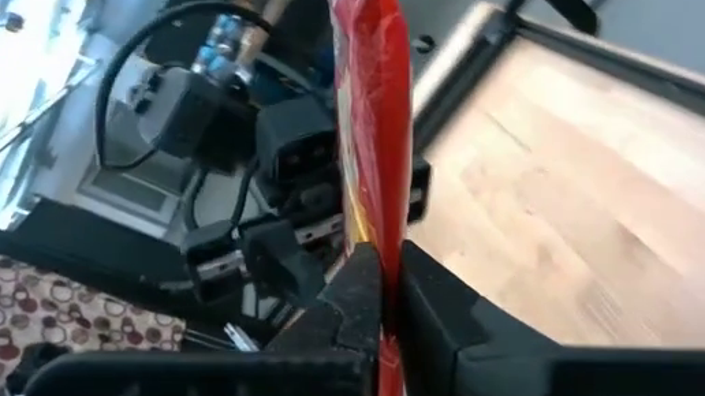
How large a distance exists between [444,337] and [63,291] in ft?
10.435

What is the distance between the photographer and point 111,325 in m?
2.698

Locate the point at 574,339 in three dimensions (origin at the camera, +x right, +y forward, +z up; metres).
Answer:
(0.198, 0.404, -0.126)

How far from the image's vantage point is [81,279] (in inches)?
29.42

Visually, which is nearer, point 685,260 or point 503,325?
point 503,325

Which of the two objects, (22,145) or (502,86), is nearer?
(502,86)

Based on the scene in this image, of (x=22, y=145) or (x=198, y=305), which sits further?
(x=22, y=145)

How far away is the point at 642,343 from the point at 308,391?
1.345ft

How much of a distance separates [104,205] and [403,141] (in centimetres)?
570.3

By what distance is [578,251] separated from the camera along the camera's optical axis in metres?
0.437

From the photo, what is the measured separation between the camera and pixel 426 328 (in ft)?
0.229

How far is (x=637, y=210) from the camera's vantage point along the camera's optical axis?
40.4 cm

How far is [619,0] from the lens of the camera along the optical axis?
1633 mm

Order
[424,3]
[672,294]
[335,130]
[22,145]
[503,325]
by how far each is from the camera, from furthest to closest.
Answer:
[22,145]
[424,3]
[672,294]
[335,130]
[503,325]

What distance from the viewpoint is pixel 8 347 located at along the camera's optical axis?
7.336 feet

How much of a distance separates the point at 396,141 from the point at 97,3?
4999 millimetres

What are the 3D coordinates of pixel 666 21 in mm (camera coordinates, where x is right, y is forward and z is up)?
(1006, 1428, 569)

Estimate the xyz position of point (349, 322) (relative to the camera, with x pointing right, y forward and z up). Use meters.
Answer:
(-0.001, 0.066, -0.018)

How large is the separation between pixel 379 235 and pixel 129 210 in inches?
225.76

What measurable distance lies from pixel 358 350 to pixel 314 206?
0.242 metres

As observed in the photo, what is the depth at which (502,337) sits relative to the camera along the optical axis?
0.062m

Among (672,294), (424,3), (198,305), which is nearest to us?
(672,294)

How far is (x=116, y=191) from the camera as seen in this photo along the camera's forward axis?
16.865ft
